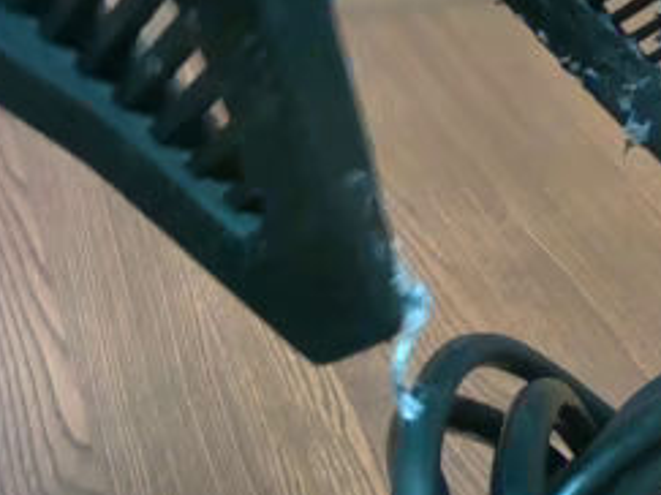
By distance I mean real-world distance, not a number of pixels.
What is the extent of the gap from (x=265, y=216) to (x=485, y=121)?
2.649 feet

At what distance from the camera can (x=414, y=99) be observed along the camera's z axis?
2.929ft

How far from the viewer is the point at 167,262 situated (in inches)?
28.28

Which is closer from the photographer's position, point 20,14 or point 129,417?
point 20,14

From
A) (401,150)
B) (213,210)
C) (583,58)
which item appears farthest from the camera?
(401,150)

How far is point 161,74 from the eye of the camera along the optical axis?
0.096m

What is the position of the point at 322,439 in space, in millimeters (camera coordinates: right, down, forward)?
(-4, 127, 591)

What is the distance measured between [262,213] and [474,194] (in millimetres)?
707

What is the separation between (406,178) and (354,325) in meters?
0.719

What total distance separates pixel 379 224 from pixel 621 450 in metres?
0.043

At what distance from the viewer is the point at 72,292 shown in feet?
2.280

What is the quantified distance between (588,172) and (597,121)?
89 mm

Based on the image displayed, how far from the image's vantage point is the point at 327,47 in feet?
0.256

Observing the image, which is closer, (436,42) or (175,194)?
(175,194)

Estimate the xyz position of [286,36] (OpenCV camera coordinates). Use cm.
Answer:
(-0.3, -1.7, 7.6)

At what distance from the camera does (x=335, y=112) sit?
7.9cm

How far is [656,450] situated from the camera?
0.104 meters

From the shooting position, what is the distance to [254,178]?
0.279 feet

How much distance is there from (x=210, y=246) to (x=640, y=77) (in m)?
0.087

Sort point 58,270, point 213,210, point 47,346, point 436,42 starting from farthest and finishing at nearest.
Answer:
point 436,42 > point 58,270 > point 47,346 > point 213,210

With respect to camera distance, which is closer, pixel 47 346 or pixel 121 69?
pixel 121 69

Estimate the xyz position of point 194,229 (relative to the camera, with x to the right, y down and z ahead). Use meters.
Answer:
(-0.013, -0.002, 0.094)

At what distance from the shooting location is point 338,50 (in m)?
0.078
